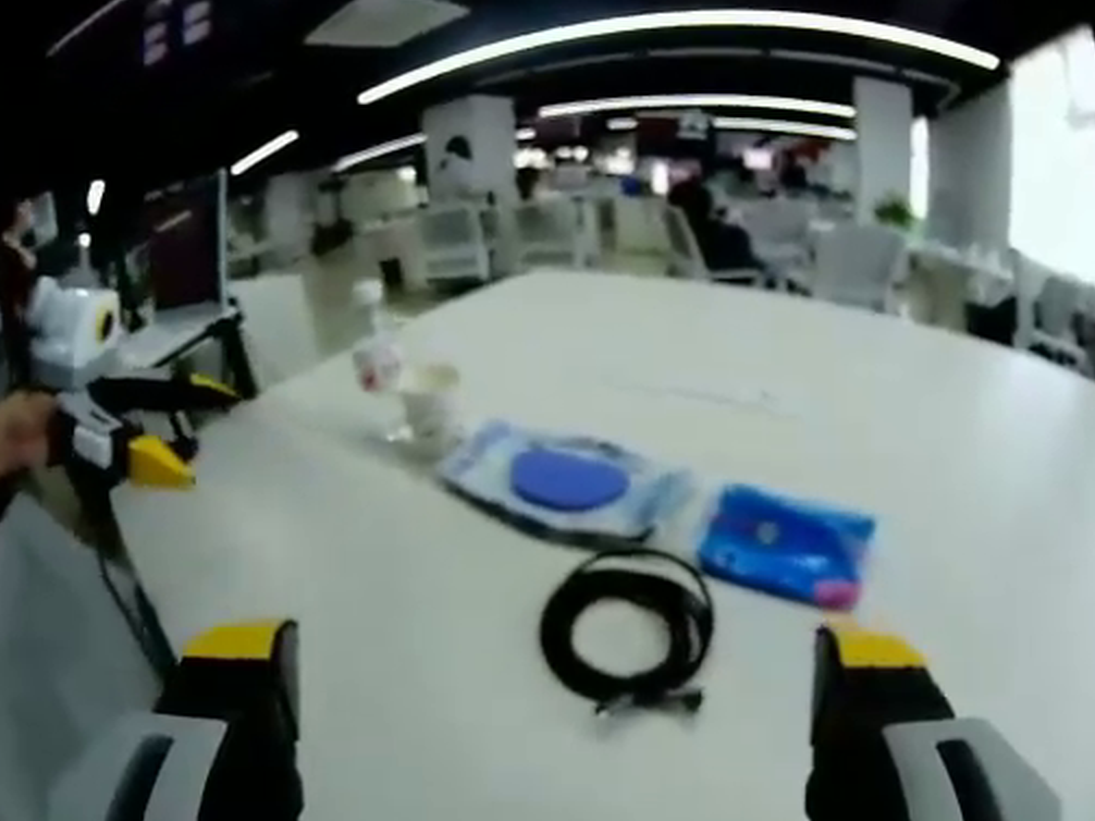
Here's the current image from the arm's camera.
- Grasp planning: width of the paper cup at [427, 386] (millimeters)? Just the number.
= 52
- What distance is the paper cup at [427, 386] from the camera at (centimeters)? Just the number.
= 46.6
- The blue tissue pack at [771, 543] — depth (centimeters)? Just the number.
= 31.5
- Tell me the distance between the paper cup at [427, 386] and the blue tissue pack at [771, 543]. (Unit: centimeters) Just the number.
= 35.5
